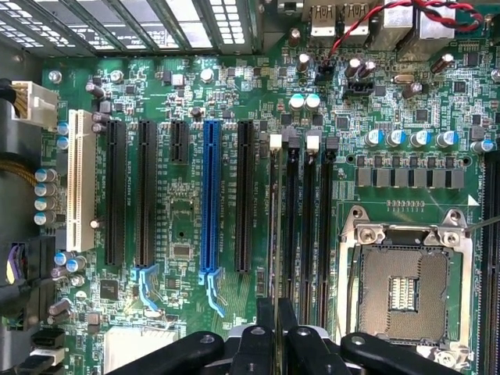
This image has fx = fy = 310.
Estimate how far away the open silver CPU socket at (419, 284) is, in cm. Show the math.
Real size ≈ 7.8 cm
Endpoints: (337, 281), (471, 287)
Size in the image = √((471 − 337)² + (287 − 281)²) = 134 px
Distance = focal length × real size / size in the image = 310 × 7.8 / 134 = 18.0 cm
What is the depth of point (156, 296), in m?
0.196
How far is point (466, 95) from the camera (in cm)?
17.8
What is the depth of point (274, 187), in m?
0.187
